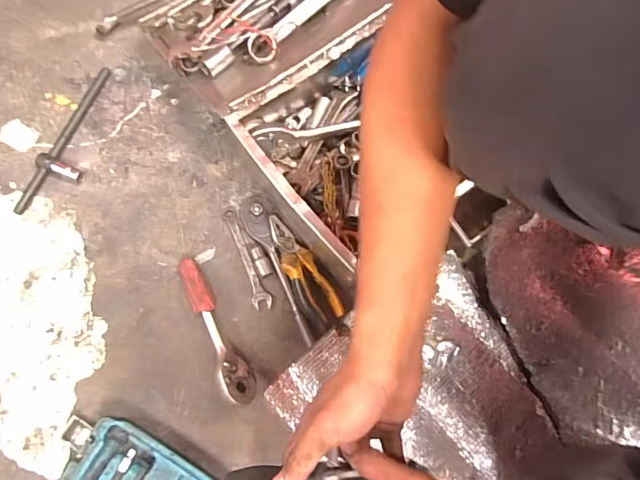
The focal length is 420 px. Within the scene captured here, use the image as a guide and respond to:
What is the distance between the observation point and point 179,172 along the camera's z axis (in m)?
0.590

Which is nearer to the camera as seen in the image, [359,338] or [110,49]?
[359,338]

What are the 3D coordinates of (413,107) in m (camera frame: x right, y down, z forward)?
(0.061, -0.087, 0.290)

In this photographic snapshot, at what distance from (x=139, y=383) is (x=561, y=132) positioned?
0.516 meters

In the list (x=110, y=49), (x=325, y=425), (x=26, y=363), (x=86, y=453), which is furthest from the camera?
(x=110, y=49)

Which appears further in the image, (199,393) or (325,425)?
(199,393)

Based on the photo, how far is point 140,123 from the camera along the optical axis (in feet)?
1.995

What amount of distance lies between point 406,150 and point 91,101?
0.527m

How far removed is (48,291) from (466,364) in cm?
54.7

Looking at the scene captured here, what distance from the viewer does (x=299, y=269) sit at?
52.6cm

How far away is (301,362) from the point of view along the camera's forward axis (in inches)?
19.46

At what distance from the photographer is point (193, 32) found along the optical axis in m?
0.605

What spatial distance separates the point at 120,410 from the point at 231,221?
28.0 cm

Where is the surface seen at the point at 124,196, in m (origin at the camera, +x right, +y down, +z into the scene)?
(-0.276, -0.061, 0.578)

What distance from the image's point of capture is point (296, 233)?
1.828 feet

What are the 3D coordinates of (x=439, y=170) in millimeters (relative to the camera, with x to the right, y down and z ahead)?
(80, -46, 295)

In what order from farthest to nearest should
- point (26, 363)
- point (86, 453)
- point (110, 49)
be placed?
point (110, 49) → point (26, 363) → point (86, 453)

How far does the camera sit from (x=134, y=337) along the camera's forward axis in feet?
1.725

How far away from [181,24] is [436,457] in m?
0.663

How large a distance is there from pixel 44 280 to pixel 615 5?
0.622 m

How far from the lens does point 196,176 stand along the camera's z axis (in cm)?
58.9

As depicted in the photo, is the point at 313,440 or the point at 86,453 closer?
the point at 313,440

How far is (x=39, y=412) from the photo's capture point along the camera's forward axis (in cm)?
49.7
